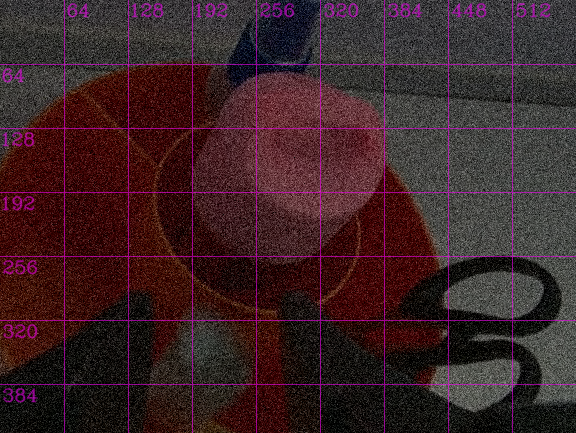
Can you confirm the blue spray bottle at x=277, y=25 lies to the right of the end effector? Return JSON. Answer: {"answer": true}
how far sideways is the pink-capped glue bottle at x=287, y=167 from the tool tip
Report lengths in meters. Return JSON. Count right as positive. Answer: {"right_m": 0.017}
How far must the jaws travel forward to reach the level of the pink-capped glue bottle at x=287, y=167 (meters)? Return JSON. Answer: {"answer_m": 0.016}
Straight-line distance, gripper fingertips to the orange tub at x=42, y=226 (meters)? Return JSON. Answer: {"answer_m": 0.103}
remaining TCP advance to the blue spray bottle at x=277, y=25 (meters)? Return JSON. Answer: {"answer_m": 0.070}
